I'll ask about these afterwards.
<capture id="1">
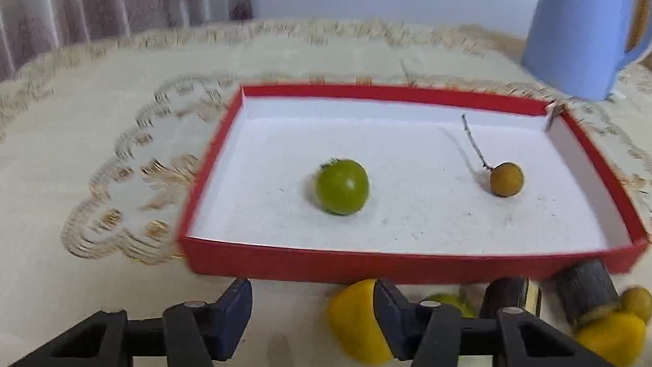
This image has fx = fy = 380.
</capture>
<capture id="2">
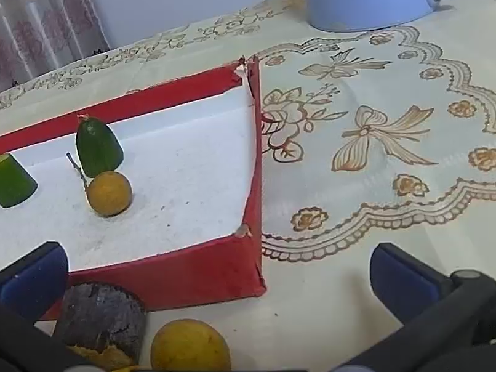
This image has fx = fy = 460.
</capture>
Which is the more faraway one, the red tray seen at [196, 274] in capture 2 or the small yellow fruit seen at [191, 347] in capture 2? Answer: That would be the red tray.
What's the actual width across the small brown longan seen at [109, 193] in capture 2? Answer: Looks like 28 mm.
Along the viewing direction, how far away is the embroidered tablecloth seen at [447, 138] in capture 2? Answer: Its depth is about 233 mm.
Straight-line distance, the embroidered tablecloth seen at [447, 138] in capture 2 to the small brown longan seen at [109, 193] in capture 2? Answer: About 196 mm.
